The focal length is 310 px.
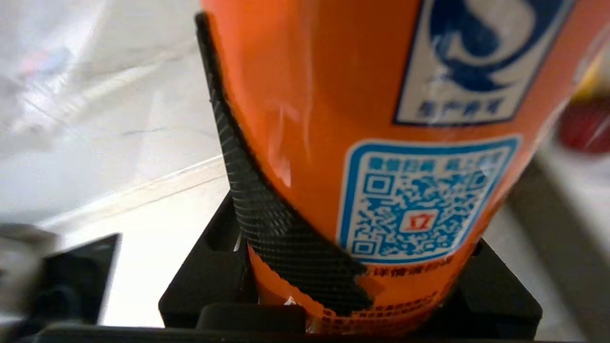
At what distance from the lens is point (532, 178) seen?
0.470 m

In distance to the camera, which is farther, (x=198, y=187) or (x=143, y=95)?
(x=198, y=187)

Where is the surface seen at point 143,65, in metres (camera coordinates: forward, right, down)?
(0.428, -0.229, -0.154)

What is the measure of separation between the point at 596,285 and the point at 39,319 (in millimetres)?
936

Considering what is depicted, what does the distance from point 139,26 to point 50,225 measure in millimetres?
553

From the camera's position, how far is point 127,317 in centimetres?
53.9

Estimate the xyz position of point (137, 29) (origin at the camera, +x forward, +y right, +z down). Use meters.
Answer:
(0.395, -0.219, -0.188)

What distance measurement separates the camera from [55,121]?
1.570 ft

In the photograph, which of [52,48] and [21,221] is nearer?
[52,48]

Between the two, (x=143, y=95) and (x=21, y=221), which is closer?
(x=143, y=95)

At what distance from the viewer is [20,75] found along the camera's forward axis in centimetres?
41.6

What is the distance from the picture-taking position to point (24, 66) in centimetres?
40.9

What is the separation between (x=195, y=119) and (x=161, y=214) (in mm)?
247

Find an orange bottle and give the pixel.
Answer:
(381, 119)

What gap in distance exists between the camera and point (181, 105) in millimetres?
491

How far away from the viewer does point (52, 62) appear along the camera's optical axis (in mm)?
409

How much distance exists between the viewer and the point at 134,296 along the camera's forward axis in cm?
55.9

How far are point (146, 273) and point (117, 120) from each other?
28.5 cm
